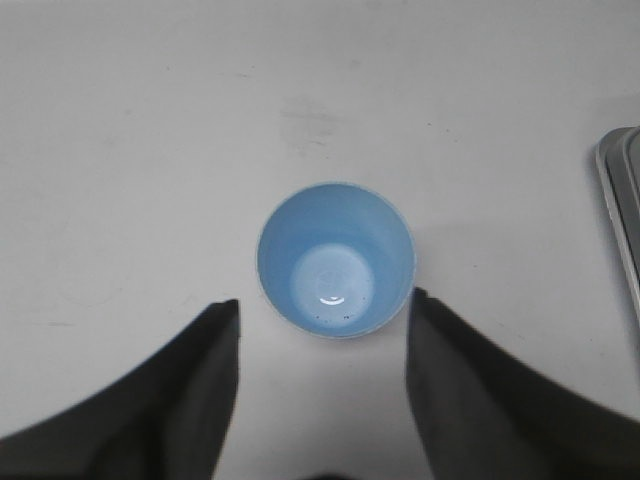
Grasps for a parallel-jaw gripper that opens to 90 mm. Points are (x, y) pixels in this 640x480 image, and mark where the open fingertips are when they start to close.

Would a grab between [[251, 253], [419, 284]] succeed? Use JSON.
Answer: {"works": true}

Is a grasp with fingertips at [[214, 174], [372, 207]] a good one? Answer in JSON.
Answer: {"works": false, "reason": "finger_hits_object"}

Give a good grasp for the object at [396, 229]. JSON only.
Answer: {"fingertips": [[250, 254], [419, 277]]}

